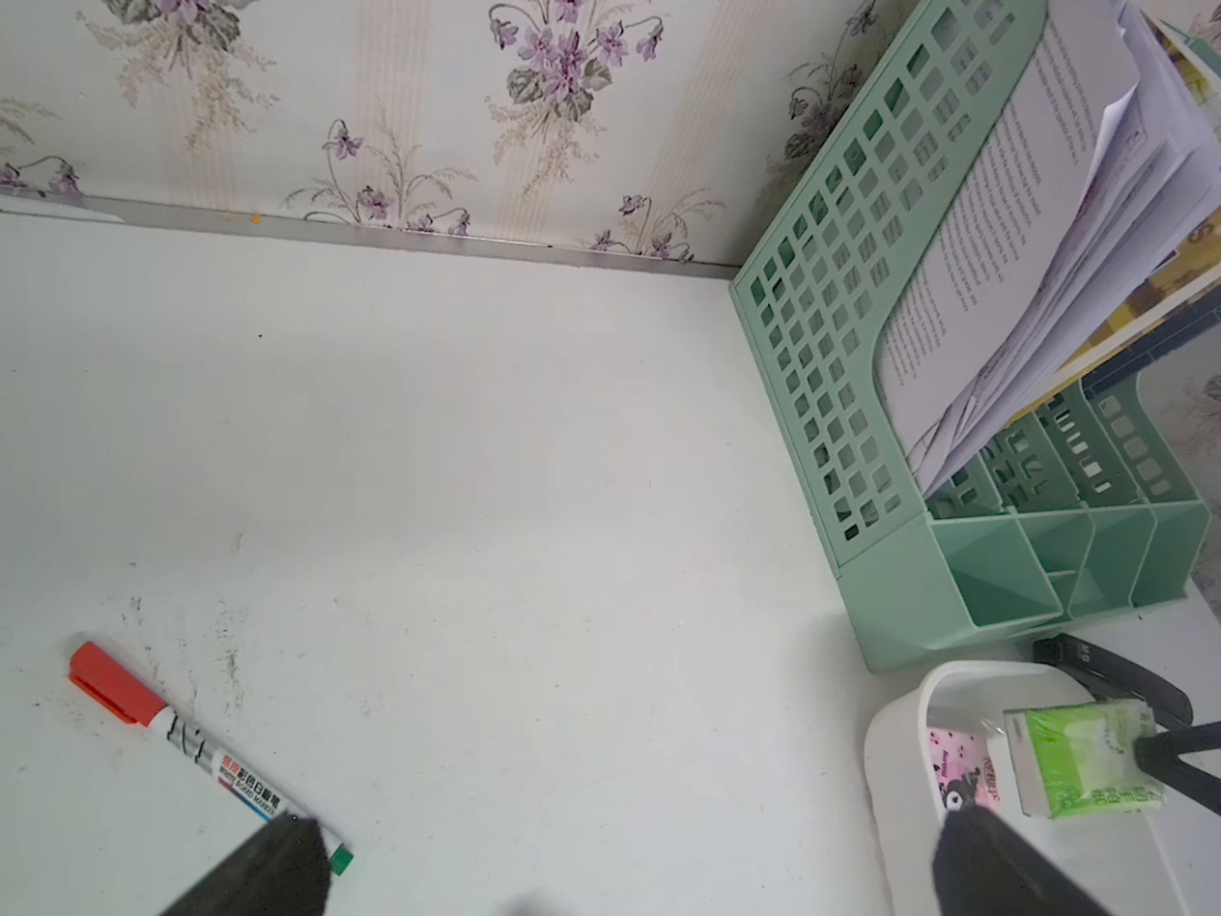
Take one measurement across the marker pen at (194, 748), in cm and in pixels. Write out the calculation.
Physical size ≈ 14.3 cm
Opposite edges: (73, 655), (347, 865)
Size in pixels = √((347 - 73)² + (865 - 655)²) = 345 px
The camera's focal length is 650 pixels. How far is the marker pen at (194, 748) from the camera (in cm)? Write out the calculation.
Depth = focal length × physical size / size in pixels = 650 × 14.3 / 345 = 26.9 cm
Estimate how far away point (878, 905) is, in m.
0.36
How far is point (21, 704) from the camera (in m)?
0.27
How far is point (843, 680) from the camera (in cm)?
42.7
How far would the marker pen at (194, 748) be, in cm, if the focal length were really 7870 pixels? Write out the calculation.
Depth = focal length × physical size / size in pixels = 7870 × 14.3 / 345 = 326.2 cm
